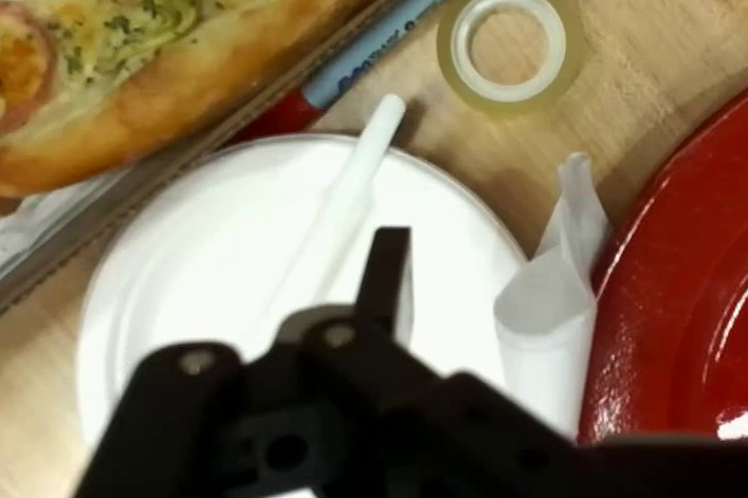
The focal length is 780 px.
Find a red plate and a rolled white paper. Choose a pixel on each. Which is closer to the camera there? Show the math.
Red plate: at (653, 297), depth ≈ 24.3 cm
Rolled white paper: at (548, 362), depth ≈ 20.4 cm
Comparison: 20.4 < 24.3
Closer: rolled white paper
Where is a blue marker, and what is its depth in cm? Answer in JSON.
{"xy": [415, 14], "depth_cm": 25.0}
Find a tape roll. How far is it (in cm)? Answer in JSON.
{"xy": [511, 99], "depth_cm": 24.8}
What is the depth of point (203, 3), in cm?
24.4
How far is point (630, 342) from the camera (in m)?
0.244
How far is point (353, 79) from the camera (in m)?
0.258
